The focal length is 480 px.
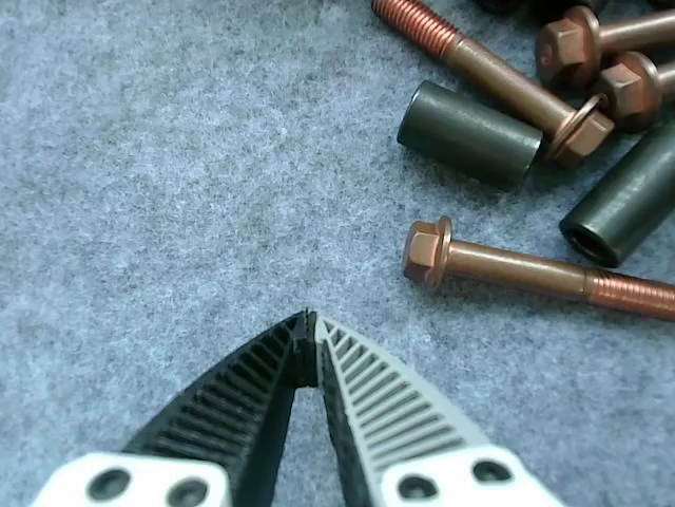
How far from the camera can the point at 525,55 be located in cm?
15.6

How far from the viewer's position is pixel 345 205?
16.0 cm

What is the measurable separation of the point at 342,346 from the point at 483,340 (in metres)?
0.059

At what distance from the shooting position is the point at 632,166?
0.135 m

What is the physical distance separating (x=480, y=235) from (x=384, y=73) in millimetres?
63

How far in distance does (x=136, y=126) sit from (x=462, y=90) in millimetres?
114

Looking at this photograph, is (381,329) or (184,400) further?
(381,329)

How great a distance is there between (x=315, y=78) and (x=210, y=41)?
0.041m

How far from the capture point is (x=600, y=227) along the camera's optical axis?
0.434 feet

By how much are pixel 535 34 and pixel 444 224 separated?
0.235ft

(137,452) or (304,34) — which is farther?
(304,34)

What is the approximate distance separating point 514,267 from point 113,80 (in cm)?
15.3

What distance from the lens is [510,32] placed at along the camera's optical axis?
15.7 centimetres

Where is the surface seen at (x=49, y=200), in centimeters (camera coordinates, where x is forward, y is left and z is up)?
(17.3, 10.4, 1.8)

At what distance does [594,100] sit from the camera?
5.49 inches

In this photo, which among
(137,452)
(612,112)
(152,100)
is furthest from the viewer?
(152,100)

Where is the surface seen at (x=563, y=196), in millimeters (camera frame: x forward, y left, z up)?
(151, -72, 17)

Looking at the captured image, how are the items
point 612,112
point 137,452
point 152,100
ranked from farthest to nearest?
point 152,100, point 612,112, point 137,452

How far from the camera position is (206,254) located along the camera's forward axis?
0.540 ft

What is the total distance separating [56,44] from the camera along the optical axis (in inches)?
6.97

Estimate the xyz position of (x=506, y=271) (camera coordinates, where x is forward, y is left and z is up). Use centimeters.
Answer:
(14.1, -5.0, -0.6)

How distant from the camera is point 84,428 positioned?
165mm

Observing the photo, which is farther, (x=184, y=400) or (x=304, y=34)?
(x=304, y=34)
